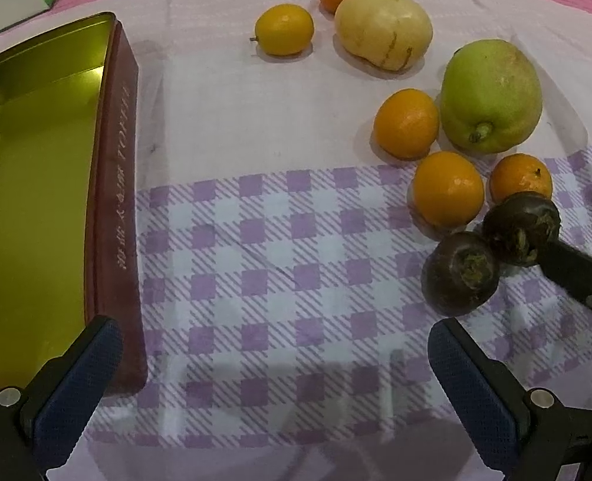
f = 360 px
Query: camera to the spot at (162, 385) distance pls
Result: 5.9 in
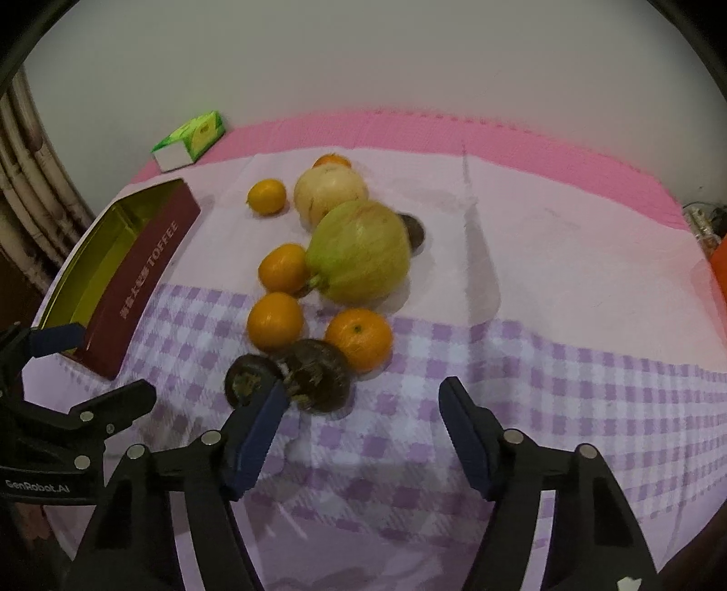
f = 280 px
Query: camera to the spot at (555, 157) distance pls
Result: 11.5 in
